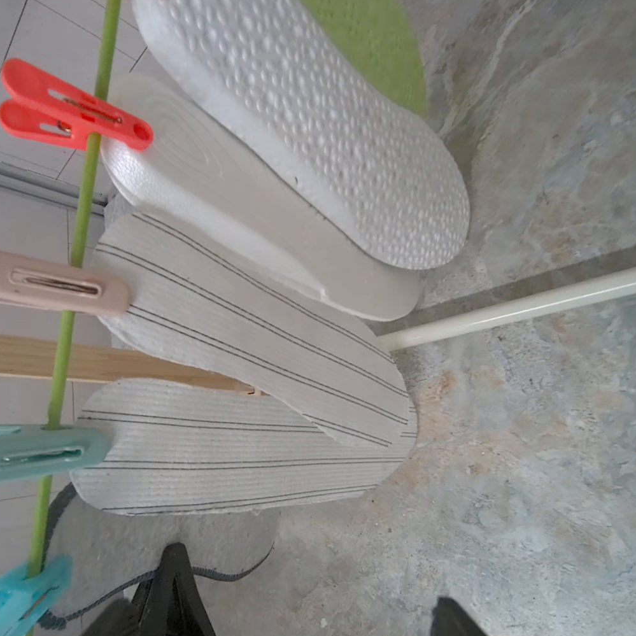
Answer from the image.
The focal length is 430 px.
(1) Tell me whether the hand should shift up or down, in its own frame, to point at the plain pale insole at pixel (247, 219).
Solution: Up
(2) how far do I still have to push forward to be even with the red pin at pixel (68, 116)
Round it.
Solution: 0.09 m
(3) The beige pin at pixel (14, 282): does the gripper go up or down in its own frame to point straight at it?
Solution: Up
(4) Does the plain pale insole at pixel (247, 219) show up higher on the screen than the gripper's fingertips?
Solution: Yes
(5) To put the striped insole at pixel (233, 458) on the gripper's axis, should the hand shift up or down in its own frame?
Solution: Down
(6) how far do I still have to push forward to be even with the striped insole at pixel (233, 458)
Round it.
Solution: 0.11 m
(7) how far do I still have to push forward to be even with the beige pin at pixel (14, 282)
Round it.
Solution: 0.08 m
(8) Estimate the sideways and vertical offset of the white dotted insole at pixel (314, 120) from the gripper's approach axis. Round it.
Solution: 0.01 m to the right, then 0.10 m up
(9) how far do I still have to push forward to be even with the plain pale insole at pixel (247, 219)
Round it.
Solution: 0.14 m
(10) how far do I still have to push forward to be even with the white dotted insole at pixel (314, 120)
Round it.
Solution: 0.15 m
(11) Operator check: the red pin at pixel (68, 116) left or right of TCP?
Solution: Left
